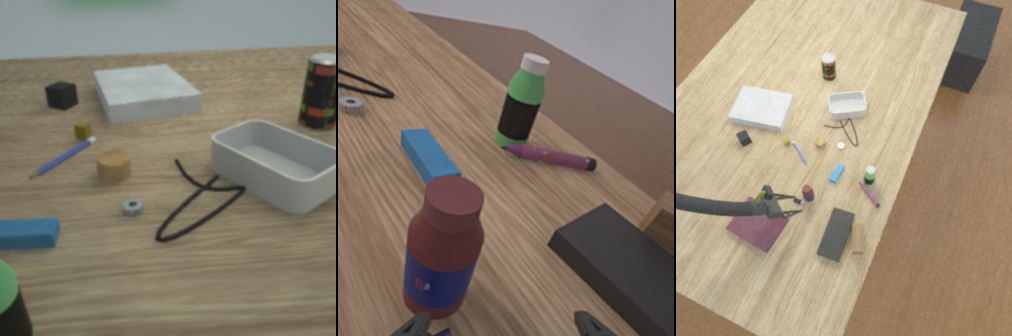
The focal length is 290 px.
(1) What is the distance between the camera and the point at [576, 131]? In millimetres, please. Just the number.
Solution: 2691
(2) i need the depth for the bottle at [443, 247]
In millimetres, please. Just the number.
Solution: 142
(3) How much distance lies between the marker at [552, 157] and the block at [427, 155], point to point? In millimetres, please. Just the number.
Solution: 158
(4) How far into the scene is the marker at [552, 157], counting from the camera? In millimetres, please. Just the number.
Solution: 371
